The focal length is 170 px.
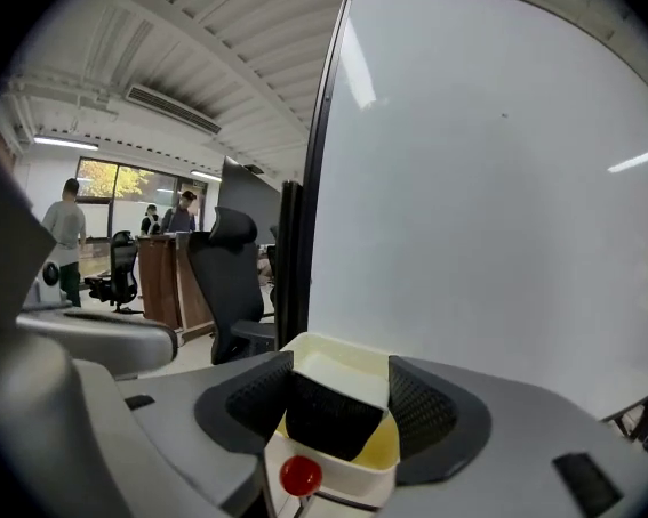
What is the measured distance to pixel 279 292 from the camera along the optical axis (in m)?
0.20

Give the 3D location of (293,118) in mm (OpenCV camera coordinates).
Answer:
(-652, -2756, 2857)

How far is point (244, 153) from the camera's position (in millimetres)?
4191

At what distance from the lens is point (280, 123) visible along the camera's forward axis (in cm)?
304.1

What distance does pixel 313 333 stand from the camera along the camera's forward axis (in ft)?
0.62

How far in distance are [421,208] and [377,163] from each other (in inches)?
2.45

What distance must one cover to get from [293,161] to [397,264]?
17.468 feet

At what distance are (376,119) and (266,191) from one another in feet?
7.43

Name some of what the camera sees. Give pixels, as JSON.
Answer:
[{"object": "cream whiteboard box", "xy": [368, 475]}, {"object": "eraser", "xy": [329, 425]}]

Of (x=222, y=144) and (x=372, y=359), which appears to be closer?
(x=372, y=359)

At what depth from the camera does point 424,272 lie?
0.14 metres

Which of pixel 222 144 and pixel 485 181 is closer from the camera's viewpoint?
pixel 485 181

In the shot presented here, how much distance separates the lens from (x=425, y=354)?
0.476ft

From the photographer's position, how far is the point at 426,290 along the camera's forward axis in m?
0.14

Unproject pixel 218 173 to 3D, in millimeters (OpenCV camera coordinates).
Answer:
(-3460, -2769, 4952)

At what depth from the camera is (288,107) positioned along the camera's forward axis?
2.61 m

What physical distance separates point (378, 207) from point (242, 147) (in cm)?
521.0

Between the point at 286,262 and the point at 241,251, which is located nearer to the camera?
the point at 286,262
